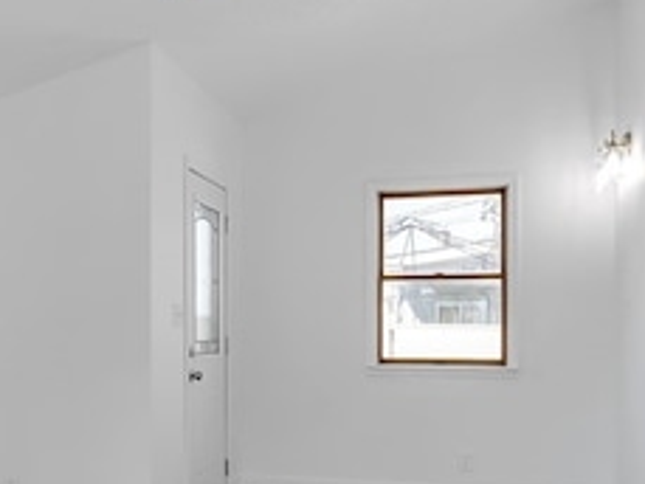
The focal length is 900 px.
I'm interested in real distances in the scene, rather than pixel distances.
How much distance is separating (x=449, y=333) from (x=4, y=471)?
3119 millimetres

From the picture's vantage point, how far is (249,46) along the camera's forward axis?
5.27 metres

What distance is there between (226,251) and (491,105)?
198 cm

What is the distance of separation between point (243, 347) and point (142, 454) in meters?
1.90

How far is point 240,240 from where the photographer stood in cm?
650

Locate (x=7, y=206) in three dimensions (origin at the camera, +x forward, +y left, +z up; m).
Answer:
(4.92, 1.80, 0.21)

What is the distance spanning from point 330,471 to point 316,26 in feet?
9.75

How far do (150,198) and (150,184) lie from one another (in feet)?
0.25

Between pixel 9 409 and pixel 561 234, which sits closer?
pixel 9 409

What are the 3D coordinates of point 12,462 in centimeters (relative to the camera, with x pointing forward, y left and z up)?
(475, 174, -124)

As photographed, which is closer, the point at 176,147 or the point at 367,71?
the point at 176,147

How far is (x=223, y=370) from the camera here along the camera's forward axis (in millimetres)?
6085

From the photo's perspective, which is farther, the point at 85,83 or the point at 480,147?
the point at 480,147

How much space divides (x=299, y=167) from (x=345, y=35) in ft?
4.03

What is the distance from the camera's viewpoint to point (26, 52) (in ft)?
14.8

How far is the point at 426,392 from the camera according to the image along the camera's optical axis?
6.20m

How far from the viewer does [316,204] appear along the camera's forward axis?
6.47 m

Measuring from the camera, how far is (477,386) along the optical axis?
20.2 feet

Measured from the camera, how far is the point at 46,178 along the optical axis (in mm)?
4895

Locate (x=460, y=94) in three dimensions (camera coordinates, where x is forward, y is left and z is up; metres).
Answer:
(6.36, -0.87, 0.96)

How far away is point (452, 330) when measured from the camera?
6320 millimetres
